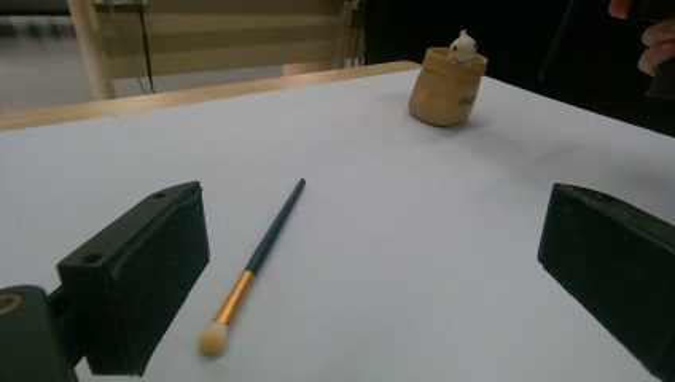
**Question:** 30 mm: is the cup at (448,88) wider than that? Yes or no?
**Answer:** Yes.

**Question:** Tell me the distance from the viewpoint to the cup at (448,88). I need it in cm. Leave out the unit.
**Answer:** 39.4

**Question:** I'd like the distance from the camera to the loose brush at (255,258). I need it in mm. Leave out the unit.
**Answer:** 203

